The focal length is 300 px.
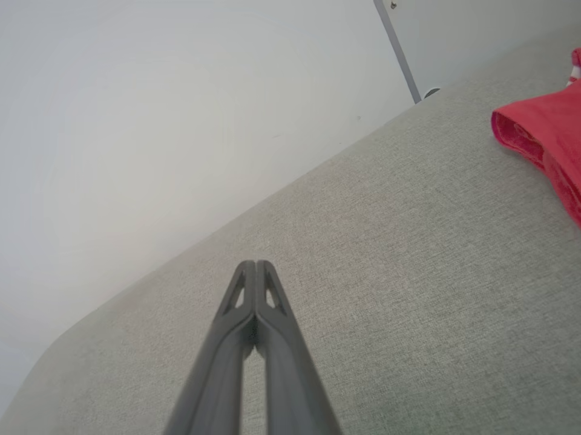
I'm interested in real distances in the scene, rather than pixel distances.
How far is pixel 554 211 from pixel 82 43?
2.051 ft

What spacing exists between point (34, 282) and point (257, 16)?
2.453ft

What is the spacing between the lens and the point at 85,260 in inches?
25.38

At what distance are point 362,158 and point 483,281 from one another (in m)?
0.211

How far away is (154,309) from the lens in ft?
1.236

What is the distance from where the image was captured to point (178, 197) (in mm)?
612

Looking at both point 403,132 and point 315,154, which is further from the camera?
point 315,154

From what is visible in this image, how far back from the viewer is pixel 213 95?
1.735ft

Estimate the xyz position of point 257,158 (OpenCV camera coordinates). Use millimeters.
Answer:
(-67, -119, 601)

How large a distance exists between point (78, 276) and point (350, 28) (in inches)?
30.65

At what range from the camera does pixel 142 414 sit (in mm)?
256

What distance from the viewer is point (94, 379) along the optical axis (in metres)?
0.341

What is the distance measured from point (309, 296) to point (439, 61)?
1.745 feet

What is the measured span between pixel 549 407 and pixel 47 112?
0.707m

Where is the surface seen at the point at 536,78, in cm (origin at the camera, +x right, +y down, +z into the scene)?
(23.5, -13.3, 30.8)

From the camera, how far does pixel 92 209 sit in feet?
1.940

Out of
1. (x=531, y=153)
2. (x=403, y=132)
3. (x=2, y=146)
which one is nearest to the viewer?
(x=531, y=153)

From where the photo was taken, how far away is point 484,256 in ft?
0.656

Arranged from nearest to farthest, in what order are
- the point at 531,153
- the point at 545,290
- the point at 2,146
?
1. the point at 545,290
2. the point at 531,153
3. the point at 2,146

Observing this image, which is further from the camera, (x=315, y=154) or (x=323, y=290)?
(x=315, y=154)

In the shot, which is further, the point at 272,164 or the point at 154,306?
the point at 272,164

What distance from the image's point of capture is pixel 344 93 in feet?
1.862

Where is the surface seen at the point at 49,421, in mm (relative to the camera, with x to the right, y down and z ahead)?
(-308, 264, 339)
